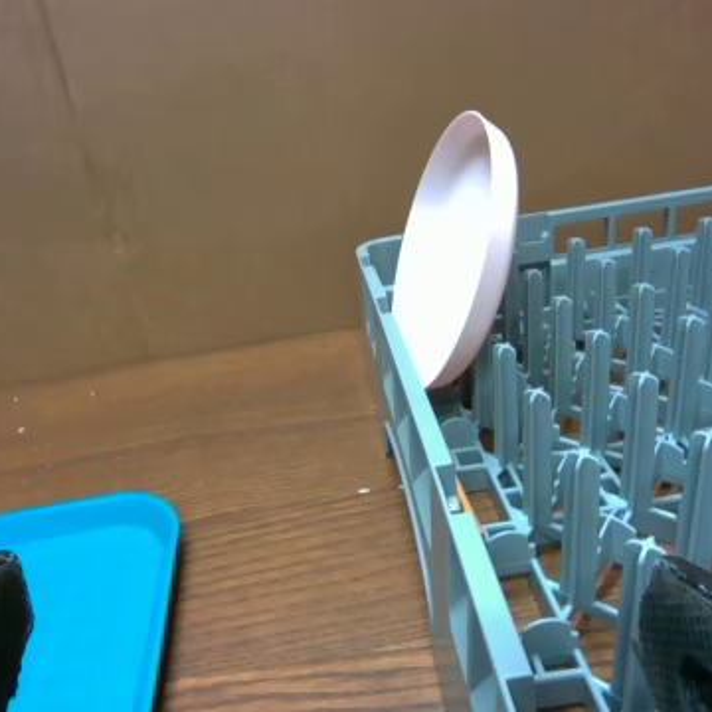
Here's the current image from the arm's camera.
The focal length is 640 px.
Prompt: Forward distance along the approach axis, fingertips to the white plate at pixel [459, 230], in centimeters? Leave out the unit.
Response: 38.1

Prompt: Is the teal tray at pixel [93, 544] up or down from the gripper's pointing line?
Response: down

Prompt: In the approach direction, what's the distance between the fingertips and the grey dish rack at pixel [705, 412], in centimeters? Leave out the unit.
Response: 27.4

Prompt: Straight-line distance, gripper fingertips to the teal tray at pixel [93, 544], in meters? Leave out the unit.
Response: 0.345

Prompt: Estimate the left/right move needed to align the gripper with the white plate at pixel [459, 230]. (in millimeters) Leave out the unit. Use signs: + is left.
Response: -88

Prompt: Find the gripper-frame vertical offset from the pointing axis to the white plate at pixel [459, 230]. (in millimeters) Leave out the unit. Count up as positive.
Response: -39

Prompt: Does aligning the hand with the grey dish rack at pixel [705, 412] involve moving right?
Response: yes

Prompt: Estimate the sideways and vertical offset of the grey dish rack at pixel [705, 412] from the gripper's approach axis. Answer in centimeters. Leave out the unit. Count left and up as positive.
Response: (-22.9, -12.6)

